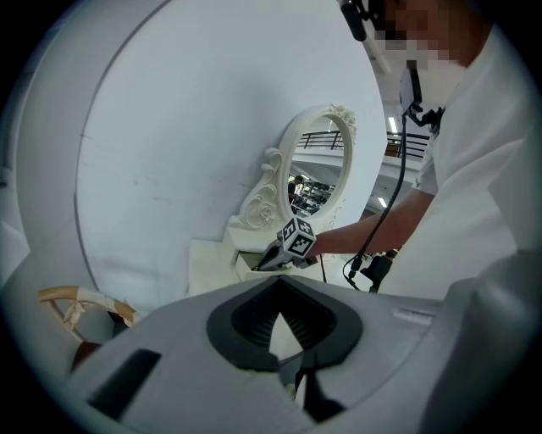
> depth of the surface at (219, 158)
Approx. 421 mm.
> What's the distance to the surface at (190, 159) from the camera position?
Approx. 372 mm.
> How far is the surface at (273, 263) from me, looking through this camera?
Approx. 367 mm.
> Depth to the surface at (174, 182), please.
Approx. 371 mm.
